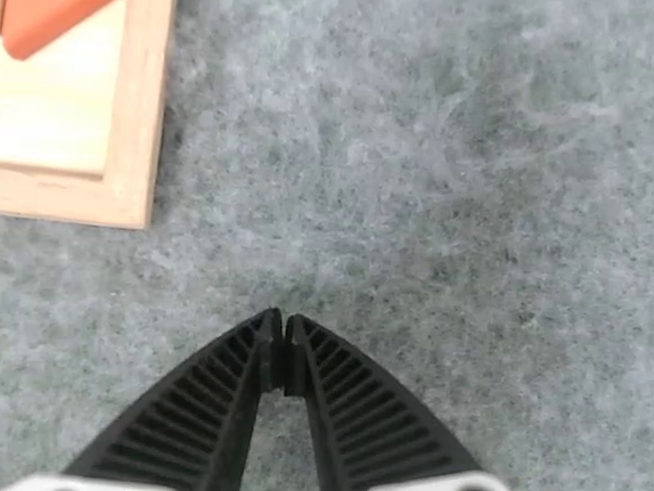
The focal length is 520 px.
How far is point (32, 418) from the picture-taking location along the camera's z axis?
125 mm

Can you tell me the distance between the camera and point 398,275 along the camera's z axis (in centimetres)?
14.6

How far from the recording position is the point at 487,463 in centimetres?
15.0

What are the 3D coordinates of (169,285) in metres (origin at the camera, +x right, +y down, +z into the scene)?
(-0.041, 0.010, 0.133)

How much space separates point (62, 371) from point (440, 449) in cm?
9.4

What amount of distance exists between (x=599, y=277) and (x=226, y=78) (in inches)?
4.89

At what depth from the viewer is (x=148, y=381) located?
13.1 cm

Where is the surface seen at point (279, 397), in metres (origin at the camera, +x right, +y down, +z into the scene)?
(-0.013, 0.040, 0.138)

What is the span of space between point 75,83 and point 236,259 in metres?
0.059

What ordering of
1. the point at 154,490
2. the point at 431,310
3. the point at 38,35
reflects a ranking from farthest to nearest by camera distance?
the point at 431,310 → the point at 38,35 → the point at 154,490

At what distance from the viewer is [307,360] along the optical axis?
0.111 metres

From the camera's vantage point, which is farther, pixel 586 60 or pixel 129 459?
pixel 586 60

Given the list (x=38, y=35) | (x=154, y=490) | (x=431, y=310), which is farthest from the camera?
(x=431, y=310)

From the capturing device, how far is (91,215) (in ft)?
0.405

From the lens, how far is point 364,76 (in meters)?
0.146

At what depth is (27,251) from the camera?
126 mm

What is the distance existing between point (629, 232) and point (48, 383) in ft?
0.557

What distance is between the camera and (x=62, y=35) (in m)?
0.126

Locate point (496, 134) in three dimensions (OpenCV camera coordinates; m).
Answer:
(0.049, -0.032, 0.153)

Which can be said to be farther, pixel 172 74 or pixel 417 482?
pixel 172 74

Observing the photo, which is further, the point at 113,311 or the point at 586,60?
the point at 586,60

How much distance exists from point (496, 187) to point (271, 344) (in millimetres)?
82

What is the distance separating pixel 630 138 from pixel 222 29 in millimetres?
127
